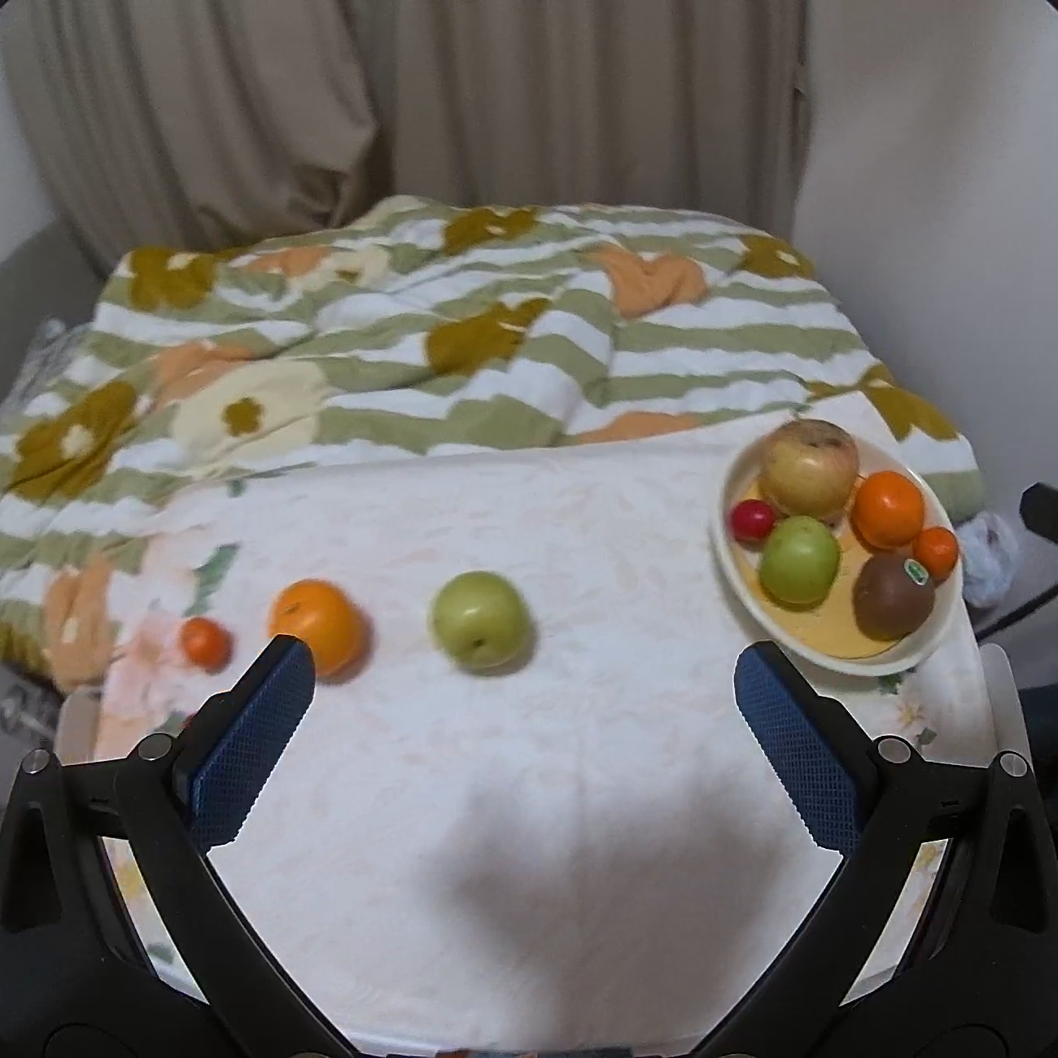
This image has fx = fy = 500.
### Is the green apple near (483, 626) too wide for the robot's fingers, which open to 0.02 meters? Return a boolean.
true

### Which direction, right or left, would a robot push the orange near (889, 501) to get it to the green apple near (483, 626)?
left

